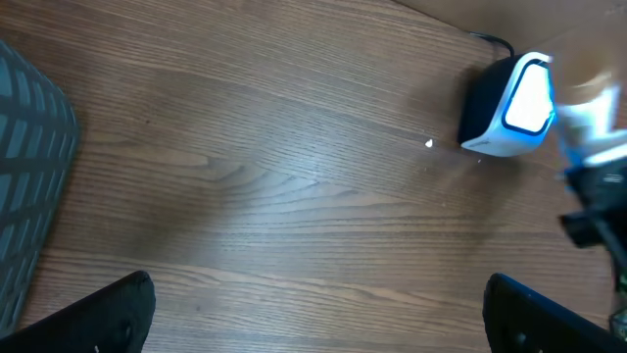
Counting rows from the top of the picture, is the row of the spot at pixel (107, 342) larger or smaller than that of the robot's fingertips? larger
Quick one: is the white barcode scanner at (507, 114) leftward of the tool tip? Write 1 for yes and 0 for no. 0
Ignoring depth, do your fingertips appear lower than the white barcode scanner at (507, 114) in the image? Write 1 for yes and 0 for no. 1
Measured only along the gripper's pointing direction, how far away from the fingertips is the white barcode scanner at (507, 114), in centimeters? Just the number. 31.4
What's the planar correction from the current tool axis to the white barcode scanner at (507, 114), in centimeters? right: 23.7 and down: 2.9
